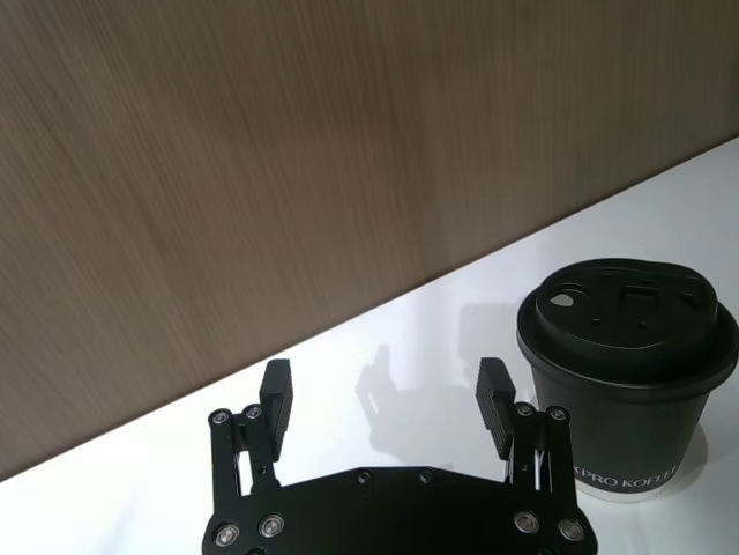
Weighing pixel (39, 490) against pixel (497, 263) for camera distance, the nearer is pixel (39, 490).
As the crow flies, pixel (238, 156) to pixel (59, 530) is 273mm.
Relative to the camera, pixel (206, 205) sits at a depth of 334mm.
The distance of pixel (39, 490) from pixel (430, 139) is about 403mm.
